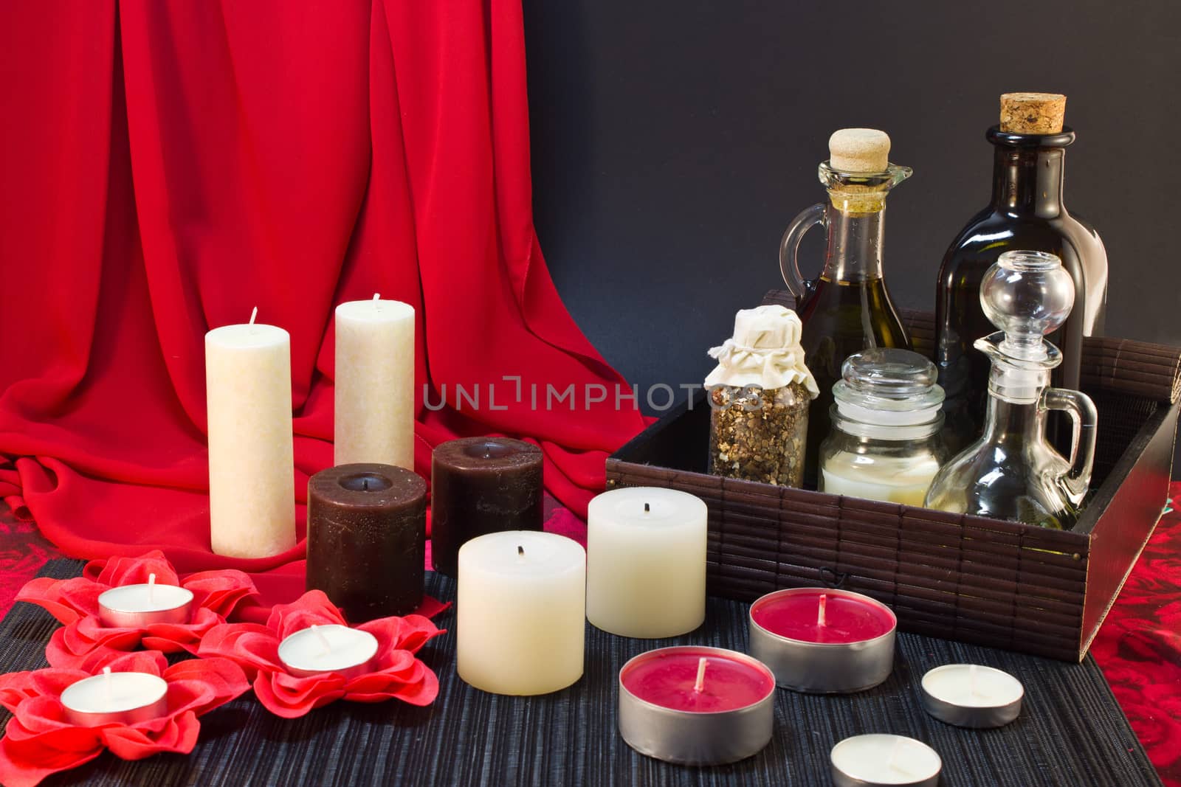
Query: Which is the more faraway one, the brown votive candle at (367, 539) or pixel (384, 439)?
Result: Pixel (384, 439).
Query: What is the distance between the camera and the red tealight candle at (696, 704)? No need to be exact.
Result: 0.74 metres.
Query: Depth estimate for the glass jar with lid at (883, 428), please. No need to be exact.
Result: 0.85 metres.
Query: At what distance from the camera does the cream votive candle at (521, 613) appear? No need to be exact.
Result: 0.77 metres.
